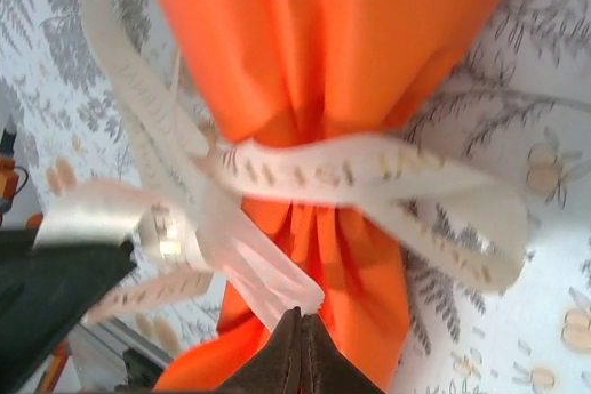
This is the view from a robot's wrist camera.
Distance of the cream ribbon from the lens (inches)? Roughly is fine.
Measured from the camera, the cream ribbon is 6 inches away.
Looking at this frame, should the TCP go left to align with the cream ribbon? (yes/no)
Yes
